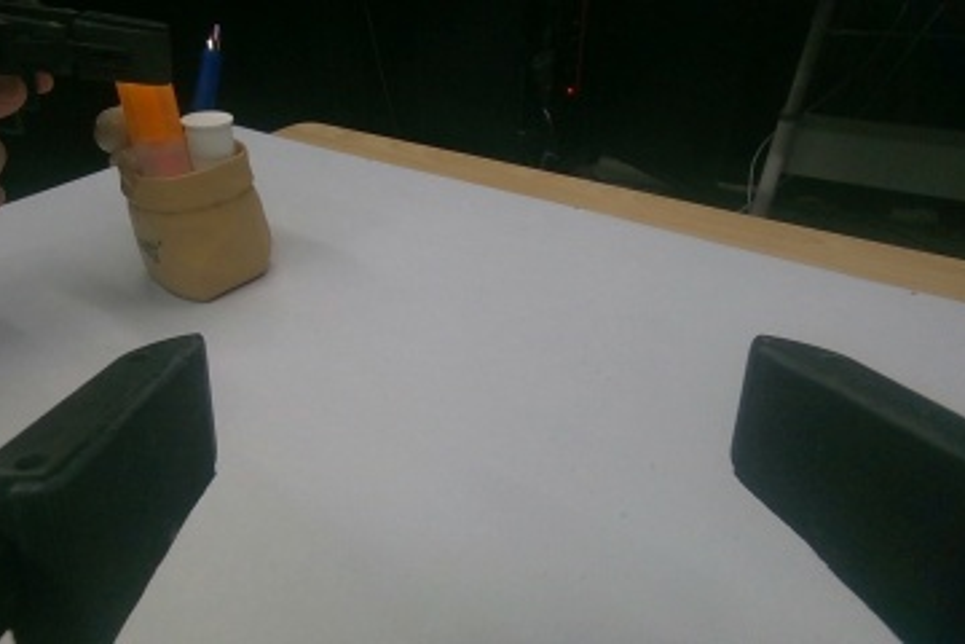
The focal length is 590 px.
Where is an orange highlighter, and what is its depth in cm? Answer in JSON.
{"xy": [148, 103], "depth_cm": 29.9}
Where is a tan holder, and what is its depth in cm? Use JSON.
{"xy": [199, 224], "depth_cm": 31.9}
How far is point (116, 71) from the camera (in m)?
0.268
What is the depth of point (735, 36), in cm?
151.2
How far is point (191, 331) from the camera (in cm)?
32.2
